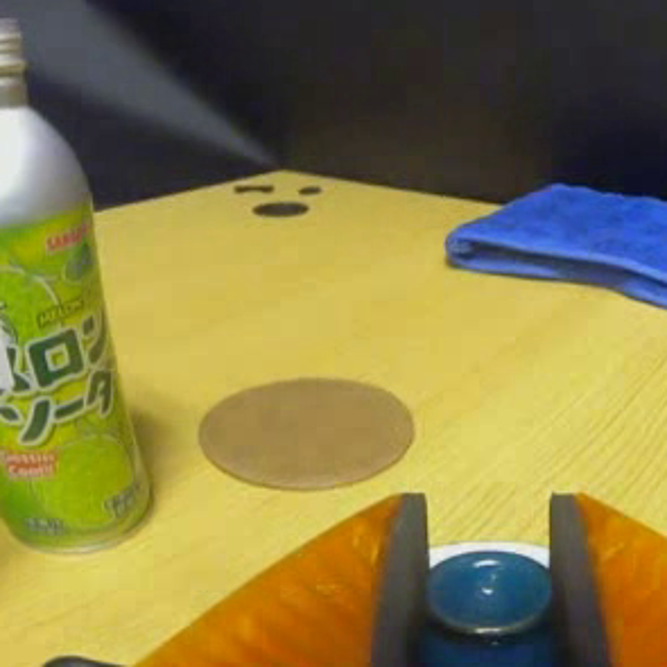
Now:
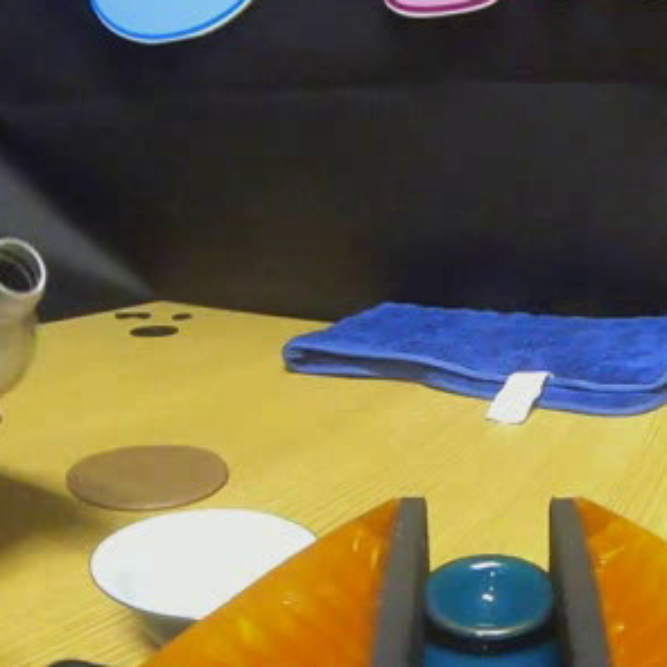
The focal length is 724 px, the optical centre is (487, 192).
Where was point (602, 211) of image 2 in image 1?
out of view
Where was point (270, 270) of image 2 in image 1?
[423, 139]
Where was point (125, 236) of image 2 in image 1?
[248, 98]
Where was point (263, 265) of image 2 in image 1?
[415, 133]
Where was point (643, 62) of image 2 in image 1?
out of view
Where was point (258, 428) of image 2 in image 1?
[437, 343]
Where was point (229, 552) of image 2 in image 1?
hidden
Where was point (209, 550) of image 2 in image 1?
hidden
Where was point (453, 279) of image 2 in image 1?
[643, 166]
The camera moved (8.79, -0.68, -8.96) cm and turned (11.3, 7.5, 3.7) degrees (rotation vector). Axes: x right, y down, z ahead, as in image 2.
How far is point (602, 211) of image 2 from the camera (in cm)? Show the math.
In image 1: out of view, so can't triangulate
Estimated depth ≈ 63.1 cm
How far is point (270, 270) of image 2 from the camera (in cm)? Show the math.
In image 1: (423, 139)
Lens distortion: too large to triangulate
Estimated depth ≈ 79.6 cm
